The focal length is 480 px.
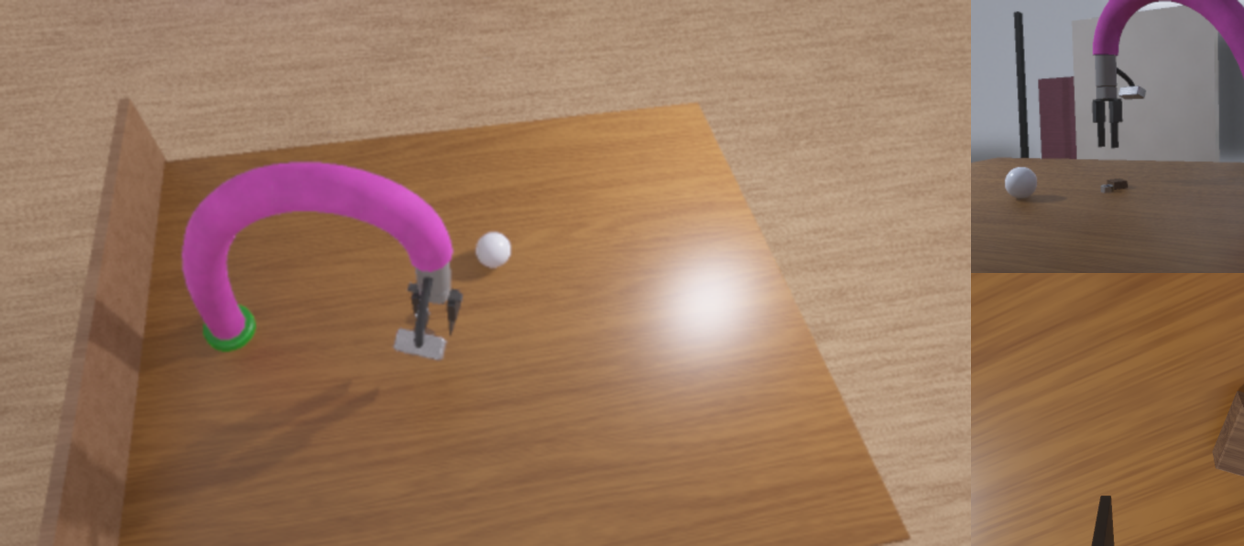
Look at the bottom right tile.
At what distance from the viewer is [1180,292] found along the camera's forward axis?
0.206m

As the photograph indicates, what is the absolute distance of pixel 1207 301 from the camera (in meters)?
0.206

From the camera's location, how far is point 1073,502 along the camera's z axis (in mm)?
258

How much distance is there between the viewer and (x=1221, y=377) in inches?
8.66

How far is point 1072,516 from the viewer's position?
262 mm

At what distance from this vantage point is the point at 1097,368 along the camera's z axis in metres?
0.225

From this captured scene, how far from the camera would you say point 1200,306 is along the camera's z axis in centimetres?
20.8

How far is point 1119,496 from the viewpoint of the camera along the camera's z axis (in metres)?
0.253
